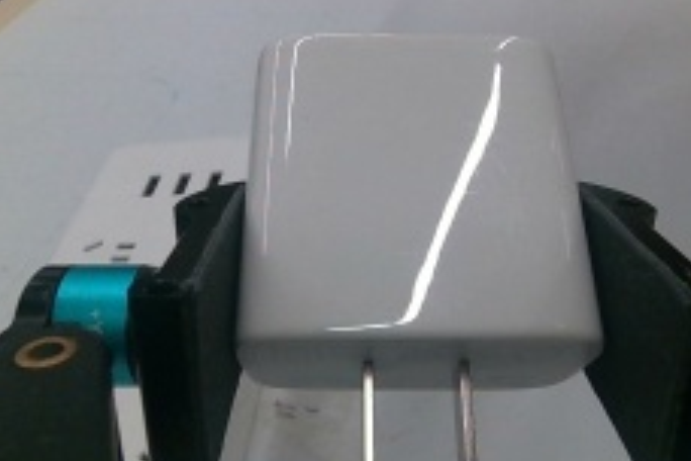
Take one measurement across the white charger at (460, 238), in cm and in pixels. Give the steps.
True size ≈ 4.1 cm
Edges: (247, 238), (583, 238)
Apparent size = 583 - 247 = 336 px
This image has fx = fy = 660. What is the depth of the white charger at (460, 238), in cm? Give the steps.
Distance from the camera = focal length × true size / apparent size = 660 × 4.1 / 336 = 8.1 cm
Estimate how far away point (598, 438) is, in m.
0.198
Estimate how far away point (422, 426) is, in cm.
21.1
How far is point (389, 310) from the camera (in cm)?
7.4
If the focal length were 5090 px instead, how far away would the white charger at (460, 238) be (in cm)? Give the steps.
Distance from the camera = focal length × true size / apparent size = 5090 × 4.1 / 336 = 62.1 cm
